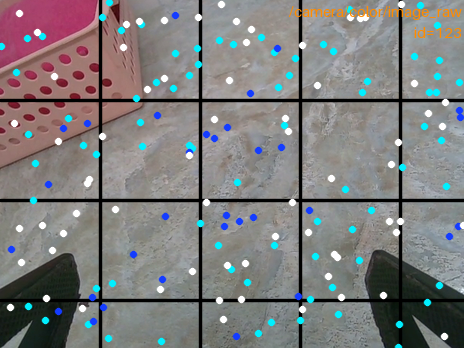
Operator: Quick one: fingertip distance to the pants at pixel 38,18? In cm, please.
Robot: 30.4
